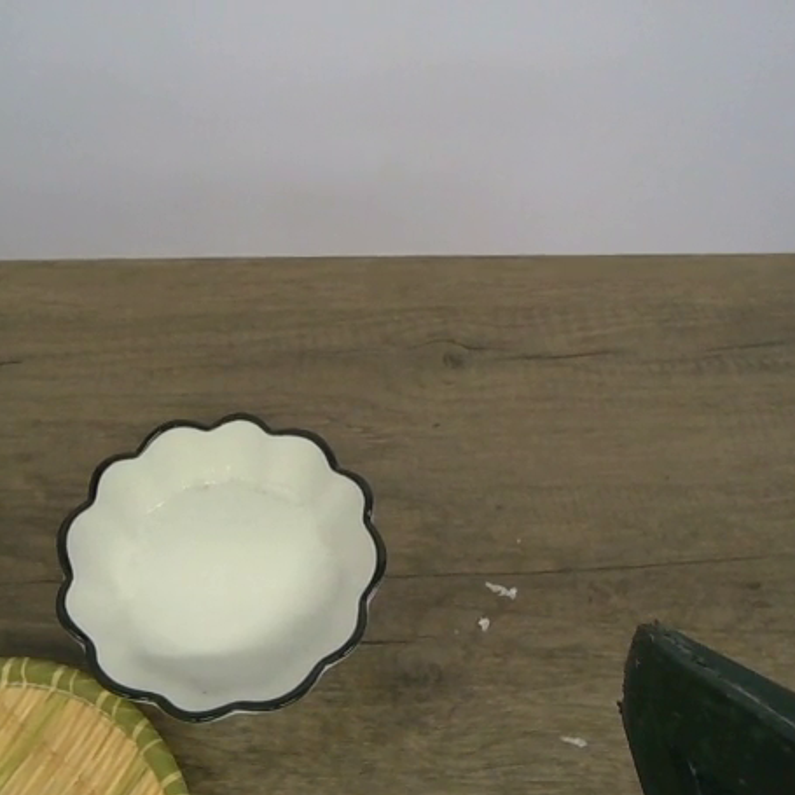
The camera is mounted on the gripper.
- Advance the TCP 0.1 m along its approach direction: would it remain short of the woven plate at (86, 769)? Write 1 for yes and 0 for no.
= 1
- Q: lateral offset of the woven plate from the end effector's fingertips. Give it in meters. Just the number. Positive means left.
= +0.087
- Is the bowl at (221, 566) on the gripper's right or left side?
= left
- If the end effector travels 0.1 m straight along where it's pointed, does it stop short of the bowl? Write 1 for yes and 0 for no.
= 1
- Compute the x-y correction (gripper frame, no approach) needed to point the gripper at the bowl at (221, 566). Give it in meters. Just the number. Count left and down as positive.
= [+0.039, +0.127]
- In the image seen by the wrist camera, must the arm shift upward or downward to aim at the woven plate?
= down
